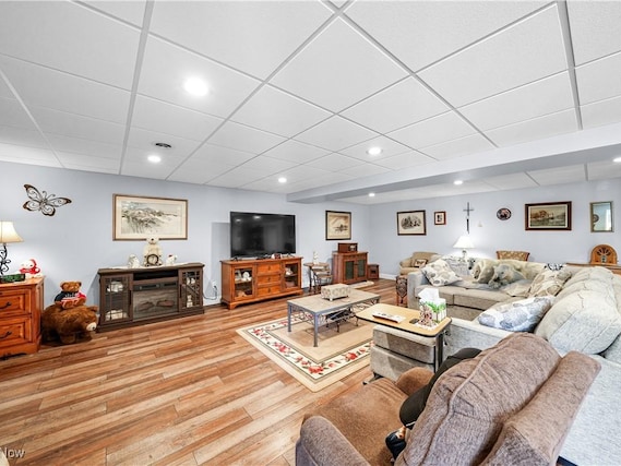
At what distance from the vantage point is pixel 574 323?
1.49 m

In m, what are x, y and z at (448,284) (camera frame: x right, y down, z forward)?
(2.32, 0.87, 4.29)

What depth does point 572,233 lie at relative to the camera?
15.7 feet

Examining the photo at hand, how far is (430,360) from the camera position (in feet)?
6.72

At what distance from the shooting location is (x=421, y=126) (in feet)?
7.20

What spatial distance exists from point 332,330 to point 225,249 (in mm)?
2706

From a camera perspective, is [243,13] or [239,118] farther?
[239,118]

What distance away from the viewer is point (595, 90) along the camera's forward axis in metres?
1.62

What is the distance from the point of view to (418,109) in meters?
1.92

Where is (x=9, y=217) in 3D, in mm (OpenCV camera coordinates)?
(-3857, -195, 3317)

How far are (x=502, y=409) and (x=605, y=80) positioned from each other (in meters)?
2.05

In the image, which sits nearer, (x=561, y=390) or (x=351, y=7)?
(x=561, y=390)

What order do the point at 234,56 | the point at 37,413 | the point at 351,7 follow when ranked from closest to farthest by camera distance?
1. the point at 351,7
2. the point at 234,56
3. the point at 37,413

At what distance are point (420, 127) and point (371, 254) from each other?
6.16 meters

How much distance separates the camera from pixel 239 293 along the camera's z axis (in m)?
4.75

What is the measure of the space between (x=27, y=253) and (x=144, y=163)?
1981mm

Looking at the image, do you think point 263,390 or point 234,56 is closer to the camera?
point 234,56

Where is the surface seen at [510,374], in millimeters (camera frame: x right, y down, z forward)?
(619, 440, 785)

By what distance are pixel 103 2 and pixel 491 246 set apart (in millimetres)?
6942

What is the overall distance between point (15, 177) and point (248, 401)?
4096mm

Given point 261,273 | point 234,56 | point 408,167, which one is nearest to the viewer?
point 234,56

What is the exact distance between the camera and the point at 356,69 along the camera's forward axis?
145 centimetres

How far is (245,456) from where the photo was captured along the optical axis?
1602mm
